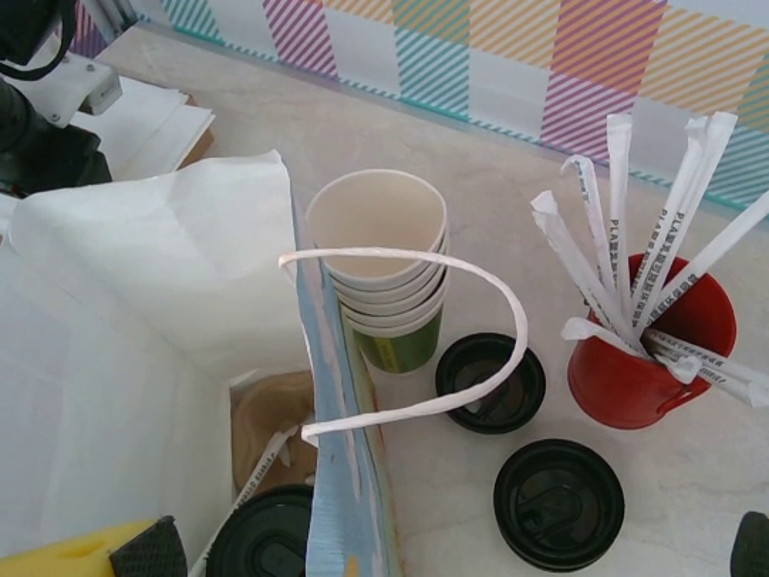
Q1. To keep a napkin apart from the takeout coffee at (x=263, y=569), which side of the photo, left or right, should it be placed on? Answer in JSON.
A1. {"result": "right"}

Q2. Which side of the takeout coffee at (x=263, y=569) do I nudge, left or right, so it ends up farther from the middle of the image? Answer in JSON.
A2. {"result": "right"}

